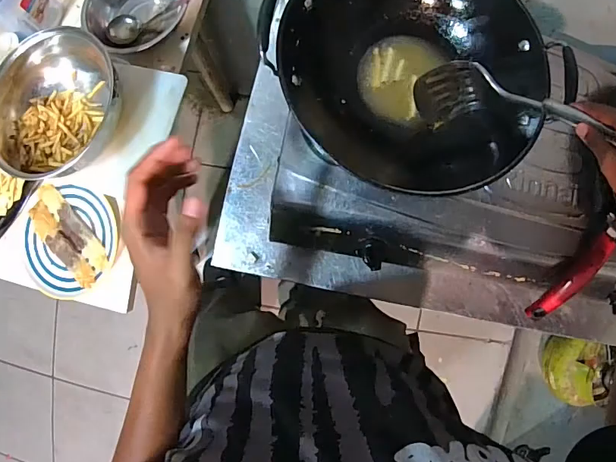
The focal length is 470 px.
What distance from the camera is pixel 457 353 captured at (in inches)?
57.36

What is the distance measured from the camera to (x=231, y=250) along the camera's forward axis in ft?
2.291

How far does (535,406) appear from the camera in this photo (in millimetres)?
1352

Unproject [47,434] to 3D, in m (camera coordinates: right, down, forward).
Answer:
(-0.999, 0.751, 1.446)

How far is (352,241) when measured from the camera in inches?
24.14

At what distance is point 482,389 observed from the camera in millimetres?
1448

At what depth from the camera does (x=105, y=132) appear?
56.5 centimetres

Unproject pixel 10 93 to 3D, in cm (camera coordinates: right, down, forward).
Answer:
(-44.5, -21.1, 57.3)

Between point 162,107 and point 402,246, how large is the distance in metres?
0.388

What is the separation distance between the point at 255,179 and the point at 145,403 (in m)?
0.403

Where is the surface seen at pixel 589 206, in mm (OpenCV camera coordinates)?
(395, -40, 573)

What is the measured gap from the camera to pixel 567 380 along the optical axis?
3.875 feet

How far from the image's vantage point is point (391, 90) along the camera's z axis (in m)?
0.551

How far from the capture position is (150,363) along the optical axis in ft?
1.214

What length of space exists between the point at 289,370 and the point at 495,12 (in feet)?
1.586
